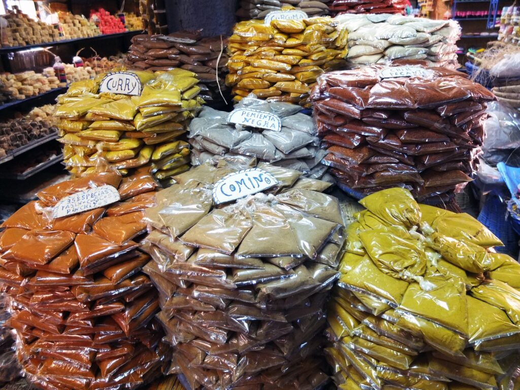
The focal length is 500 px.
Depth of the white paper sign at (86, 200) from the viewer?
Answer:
115.4cm
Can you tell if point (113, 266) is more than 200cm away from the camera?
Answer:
no
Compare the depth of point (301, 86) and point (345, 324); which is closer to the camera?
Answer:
point (345, 324)
